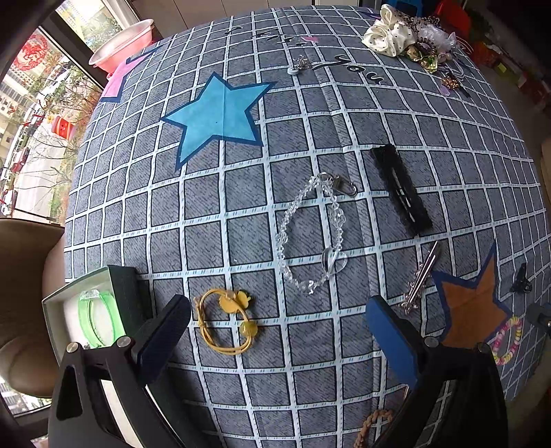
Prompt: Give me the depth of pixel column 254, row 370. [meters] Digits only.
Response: 0.146

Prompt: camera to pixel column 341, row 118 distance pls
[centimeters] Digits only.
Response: 17.0

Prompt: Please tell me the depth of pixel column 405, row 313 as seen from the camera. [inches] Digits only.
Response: 5.6

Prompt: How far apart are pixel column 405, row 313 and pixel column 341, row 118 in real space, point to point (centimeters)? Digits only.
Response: 17.9

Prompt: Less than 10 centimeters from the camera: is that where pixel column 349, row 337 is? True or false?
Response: False.

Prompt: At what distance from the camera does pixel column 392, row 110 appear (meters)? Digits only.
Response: 0.166

